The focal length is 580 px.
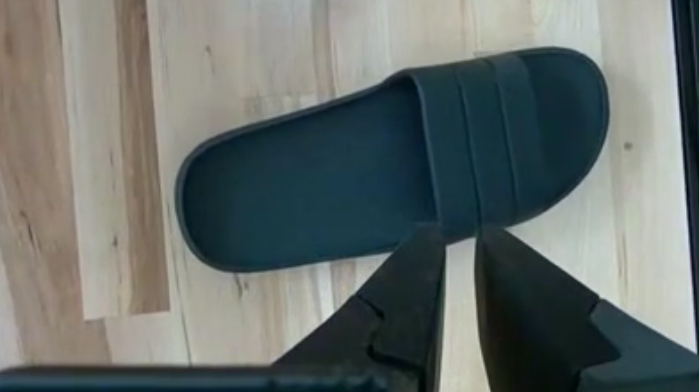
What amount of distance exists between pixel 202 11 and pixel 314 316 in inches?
7.20

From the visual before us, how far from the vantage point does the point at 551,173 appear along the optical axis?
299mm

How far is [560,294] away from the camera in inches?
2.89

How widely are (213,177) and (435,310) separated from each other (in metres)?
0.25

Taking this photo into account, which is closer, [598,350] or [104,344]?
[598,350]

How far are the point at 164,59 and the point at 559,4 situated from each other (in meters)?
0.23

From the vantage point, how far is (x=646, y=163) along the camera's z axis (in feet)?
1.14

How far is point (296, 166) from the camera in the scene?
30.7cm

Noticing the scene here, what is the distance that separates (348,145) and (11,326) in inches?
7.97

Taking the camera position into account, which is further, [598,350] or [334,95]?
[334,95]

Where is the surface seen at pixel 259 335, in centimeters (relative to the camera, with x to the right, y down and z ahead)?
(-4.9, 7.8, 34.0)

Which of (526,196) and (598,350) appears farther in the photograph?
(526,196)

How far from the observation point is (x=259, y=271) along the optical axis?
1.028 ft

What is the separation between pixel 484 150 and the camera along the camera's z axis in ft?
0.92

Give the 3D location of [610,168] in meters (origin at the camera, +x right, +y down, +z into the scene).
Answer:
(0.164, -0.017, 0.346)

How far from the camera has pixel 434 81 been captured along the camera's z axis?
27.6 centimetres

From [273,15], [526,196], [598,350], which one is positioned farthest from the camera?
[273,15]

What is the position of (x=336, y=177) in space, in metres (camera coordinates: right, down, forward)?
(-0.006, -0.010, 0.309)

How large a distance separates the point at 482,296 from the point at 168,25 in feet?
0.93

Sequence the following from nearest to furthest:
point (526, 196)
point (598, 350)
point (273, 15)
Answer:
1. point (598, 350)
2. point (526, 196)
3. point (273, 15)

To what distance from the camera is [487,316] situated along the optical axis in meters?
0.09

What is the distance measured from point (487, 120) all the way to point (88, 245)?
22.3cm

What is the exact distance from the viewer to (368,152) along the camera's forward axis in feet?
1.02
